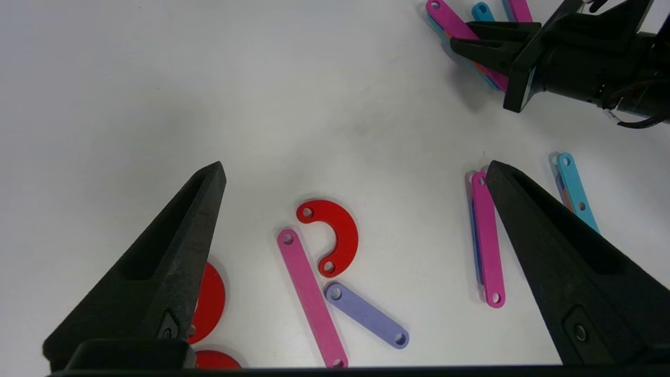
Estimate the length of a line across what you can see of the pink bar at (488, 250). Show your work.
Real size ≈ 13.0 cm
Edge pixels: (479, 172), (496, 307)
Size in pixels = √((496 − 479)² + (307 − 172)²) = 136 px
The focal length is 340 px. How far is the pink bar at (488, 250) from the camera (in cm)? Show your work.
Depth = focal length × real size / size in pixels = 340 × 13.0 / 136 = 32.5 cm
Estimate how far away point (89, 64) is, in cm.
27.9
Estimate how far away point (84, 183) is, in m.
0.265
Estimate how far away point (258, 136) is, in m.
0.300
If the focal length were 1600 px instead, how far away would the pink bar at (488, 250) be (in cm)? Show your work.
Depth = focal length × real size / size in pixels = 1600 × 13.0 / 136 = 152.9 cm
